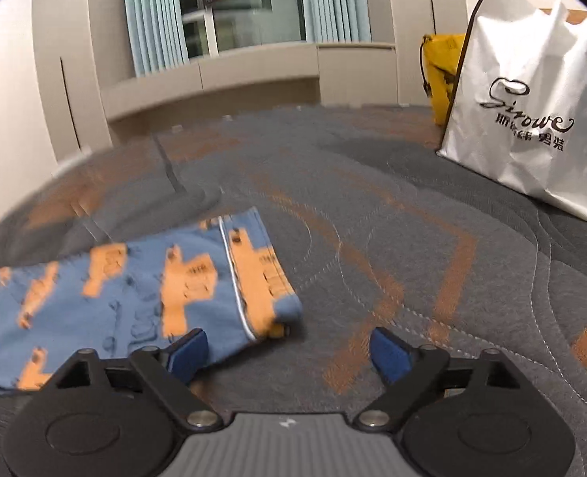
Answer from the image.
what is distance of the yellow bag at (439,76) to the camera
~523 mm.

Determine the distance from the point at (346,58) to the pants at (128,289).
~1675 mm.

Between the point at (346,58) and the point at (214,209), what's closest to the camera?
The point at (214,209).

